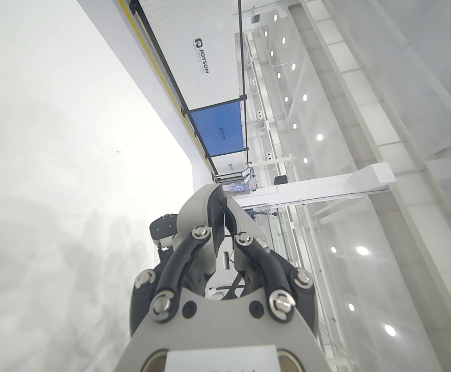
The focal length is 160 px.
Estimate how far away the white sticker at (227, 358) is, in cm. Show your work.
Physical size ≈ 3.3 cm
Opposite edges: (166, 358), (277, 358)
Size in the image = 277 − 166 = 111 px
Distance = focal length × physical size ÷ size in the image = 160 × 3.3 ÷ 111 = 4.8 cm
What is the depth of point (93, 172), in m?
0.249
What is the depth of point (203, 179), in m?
3.389
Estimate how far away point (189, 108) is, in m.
2.492
